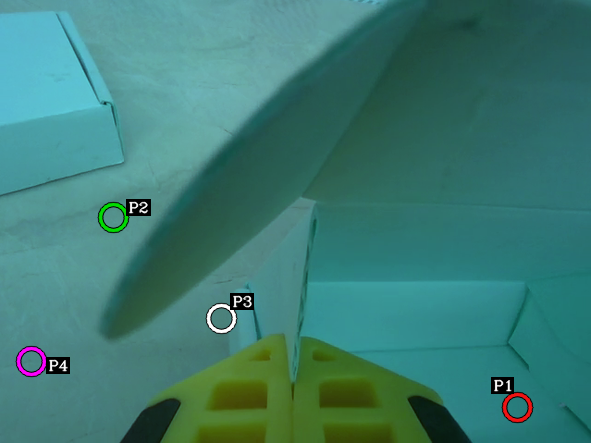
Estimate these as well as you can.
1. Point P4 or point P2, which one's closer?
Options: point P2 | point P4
point P4
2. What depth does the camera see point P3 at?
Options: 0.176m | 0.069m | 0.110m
0.176m
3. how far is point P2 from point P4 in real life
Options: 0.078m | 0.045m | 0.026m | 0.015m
0.078m
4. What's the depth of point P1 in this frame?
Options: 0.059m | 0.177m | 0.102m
0.177m
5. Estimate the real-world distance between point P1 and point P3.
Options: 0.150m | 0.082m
0.150m
